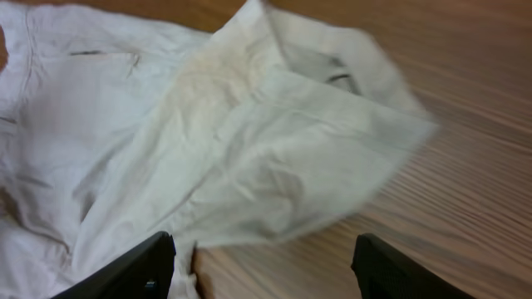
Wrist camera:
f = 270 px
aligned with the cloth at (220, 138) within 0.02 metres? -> no
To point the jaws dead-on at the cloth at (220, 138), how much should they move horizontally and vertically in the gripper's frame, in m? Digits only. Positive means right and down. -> [-0.045, 0.035]
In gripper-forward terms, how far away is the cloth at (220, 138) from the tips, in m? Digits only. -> 0.185
